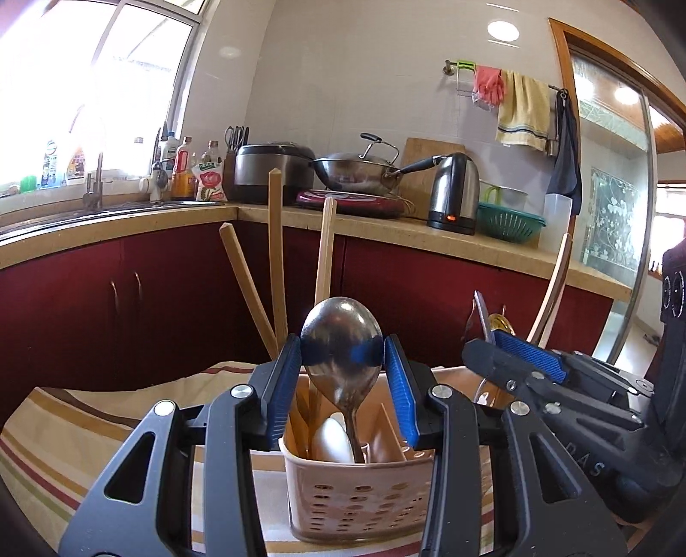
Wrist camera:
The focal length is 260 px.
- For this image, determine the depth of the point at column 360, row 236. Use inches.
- ~23.9in
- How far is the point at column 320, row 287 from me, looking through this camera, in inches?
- ~5.5in
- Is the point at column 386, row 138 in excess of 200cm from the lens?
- no
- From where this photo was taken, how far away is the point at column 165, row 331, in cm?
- ~55.1cm
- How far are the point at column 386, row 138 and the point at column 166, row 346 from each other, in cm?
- ~116.0cm
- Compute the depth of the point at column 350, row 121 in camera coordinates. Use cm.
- ~111.2cm
